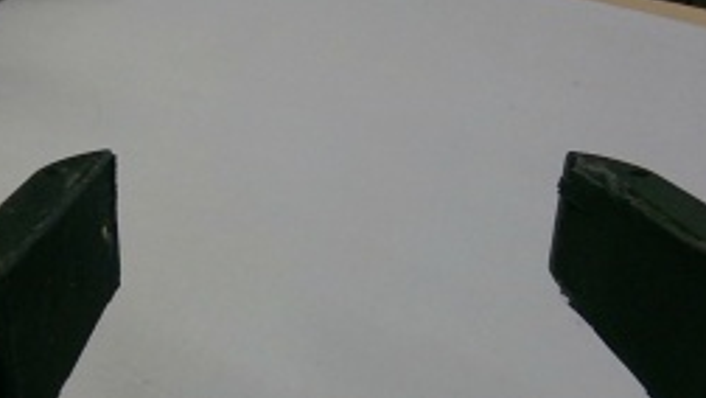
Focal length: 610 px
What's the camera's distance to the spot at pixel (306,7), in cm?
approx. 39.0 centimetres
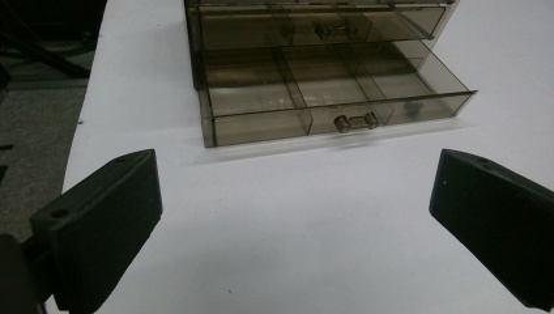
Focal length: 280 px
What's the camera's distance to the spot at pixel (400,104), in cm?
approx. 22.6 centimetres
